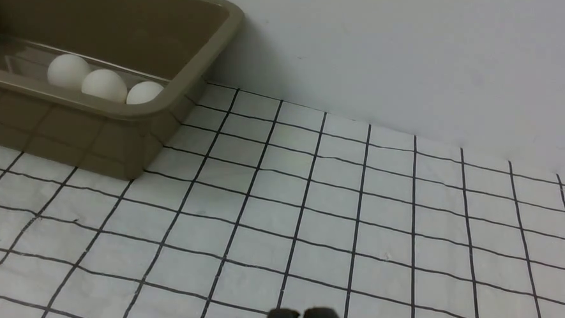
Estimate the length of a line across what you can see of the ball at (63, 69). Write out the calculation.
True size ≈ 3.4 cm
Edge pixels: (48, 66), (86, 75)
Size in pixels = sqrt((86 - 48)^2 + (75 - 66)^2) = 39 px
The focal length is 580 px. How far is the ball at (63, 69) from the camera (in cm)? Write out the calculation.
Distance from the camera = focal length * true size / size in pixels = 580 * 3.4 / 39 = 50.6 cm
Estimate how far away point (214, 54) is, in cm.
48.1
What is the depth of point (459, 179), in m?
0.556
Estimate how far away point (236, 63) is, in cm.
60.2
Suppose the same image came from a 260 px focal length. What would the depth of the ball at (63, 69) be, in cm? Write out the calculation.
Distance from the camera = focal length * true size / size in pixels = 260 * 3.4 / 39 = 22.7 cm
